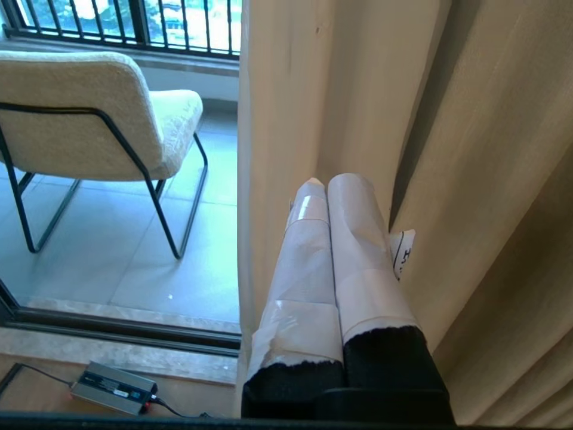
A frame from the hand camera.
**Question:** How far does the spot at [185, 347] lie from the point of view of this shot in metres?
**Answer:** 1.34 m

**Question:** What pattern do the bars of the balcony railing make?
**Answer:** They form a row of evenly spaced upright bars.

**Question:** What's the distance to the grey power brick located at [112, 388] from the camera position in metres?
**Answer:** 1.15 m

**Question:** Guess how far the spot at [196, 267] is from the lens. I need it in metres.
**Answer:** 1.64 m

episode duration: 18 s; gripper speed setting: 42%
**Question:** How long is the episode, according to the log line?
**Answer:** 18 seconds

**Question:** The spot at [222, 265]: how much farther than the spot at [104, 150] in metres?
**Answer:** 0.39 m

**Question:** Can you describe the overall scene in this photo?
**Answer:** The view looks past a curtain through an open doorway onto a tiled balcony, where an upholstered chair stands near a railing. In the foreground, two gripper fingers wrapped in pale material point forward, and a small box-shaped device with cables lies on the floor to the left.

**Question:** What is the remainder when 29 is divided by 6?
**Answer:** 5

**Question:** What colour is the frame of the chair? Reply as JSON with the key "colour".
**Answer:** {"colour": "black"}

